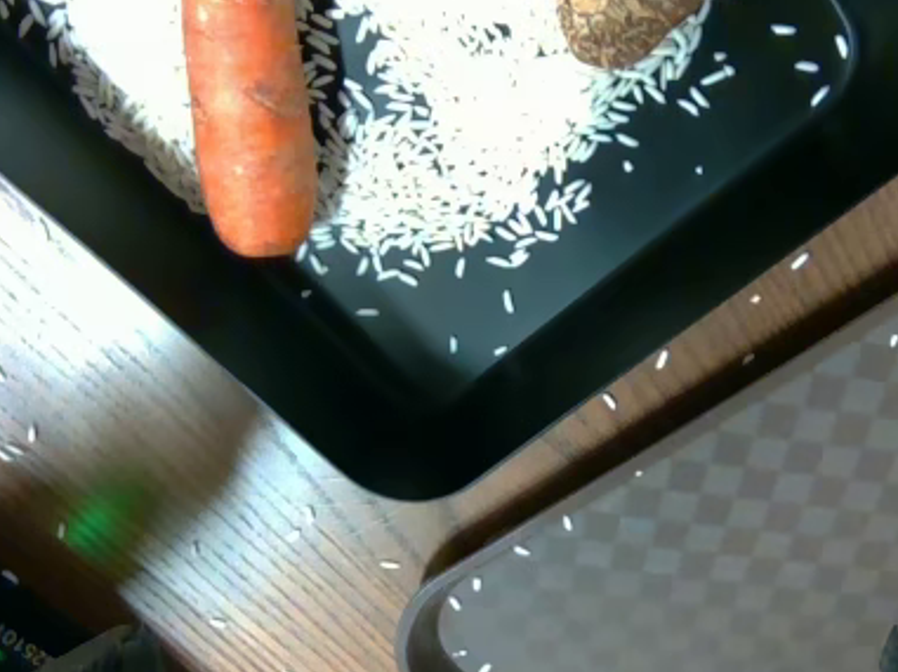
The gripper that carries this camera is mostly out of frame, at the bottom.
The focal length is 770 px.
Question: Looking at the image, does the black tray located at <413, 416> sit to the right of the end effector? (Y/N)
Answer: N

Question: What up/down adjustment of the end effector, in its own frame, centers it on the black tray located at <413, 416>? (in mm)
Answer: Down: 41 millimeters

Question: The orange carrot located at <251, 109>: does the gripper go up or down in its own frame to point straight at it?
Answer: Up

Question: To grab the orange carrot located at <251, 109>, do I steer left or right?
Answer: Left

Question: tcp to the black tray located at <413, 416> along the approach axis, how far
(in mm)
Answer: 143 millimeters

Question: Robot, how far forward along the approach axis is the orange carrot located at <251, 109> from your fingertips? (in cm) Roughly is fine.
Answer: 12 centimeters

